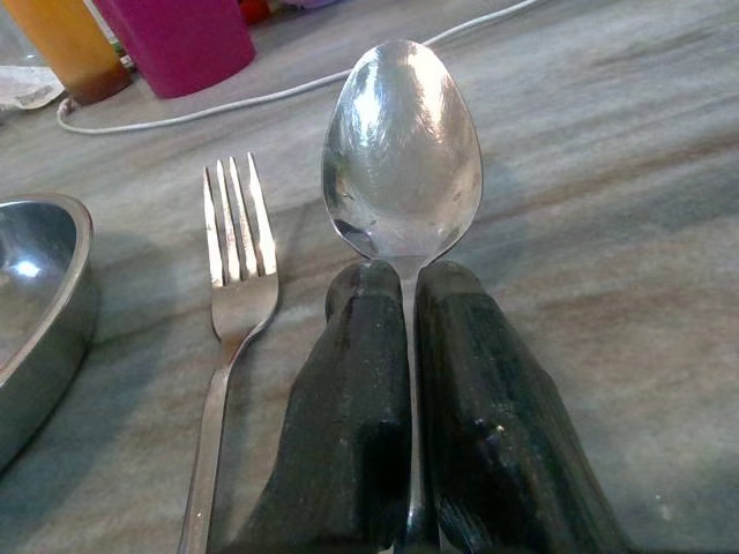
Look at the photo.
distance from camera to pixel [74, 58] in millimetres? 362 mm
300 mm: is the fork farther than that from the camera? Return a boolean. false
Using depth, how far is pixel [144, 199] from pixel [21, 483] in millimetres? 133 mm
